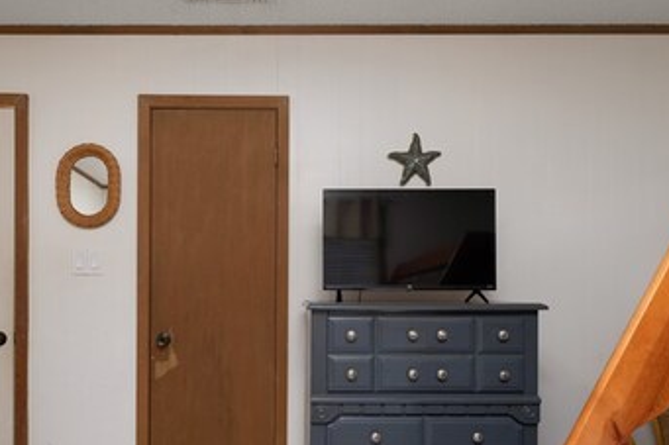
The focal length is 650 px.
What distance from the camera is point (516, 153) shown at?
11.1 feet

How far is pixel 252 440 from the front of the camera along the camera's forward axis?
123 inches

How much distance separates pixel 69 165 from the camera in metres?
3.16

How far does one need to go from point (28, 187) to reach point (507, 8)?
96.6 inches

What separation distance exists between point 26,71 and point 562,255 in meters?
2.84

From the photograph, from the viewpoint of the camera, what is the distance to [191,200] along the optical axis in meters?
3.21

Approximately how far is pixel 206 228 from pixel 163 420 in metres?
0.99

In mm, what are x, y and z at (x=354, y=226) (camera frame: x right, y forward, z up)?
(81, 2956, -23)

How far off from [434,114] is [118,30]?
5.34ft

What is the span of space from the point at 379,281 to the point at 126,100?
154 cm

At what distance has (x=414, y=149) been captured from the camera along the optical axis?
323 cm

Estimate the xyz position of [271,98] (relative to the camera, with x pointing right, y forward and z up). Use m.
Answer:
(-0.32, 3.27, 0.61)

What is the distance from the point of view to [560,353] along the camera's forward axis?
130 inches

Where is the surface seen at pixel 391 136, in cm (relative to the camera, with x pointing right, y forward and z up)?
(27, 331, 42)

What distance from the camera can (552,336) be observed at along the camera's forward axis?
10.8 feet

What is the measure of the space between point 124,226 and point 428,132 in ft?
5.21

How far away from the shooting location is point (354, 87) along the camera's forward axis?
3.32 metres

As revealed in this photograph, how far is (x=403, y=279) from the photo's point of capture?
295 centimetres
